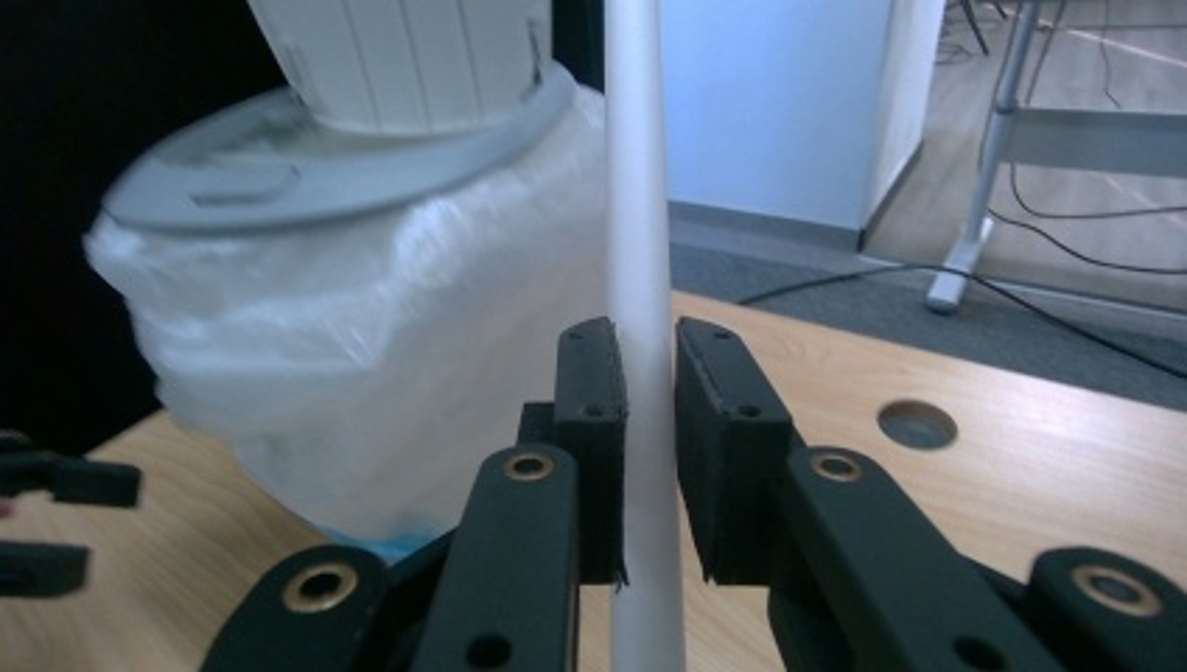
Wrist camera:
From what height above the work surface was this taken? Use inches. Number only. 12.3
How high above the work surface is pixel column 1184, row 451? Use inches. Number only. 0.0
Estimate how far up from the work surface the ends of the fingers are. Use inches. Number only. 9.5
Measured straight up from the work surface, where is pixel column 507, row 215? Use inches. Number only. 8.8
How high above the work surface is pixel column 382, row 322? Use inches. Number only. 8.2
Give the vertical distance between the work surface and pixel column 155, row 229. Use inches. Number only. 9.5
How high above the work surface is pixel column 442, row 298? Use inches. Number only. 8.2
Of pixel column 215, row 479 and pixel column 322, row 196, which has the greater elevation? pixel column 322, row 196
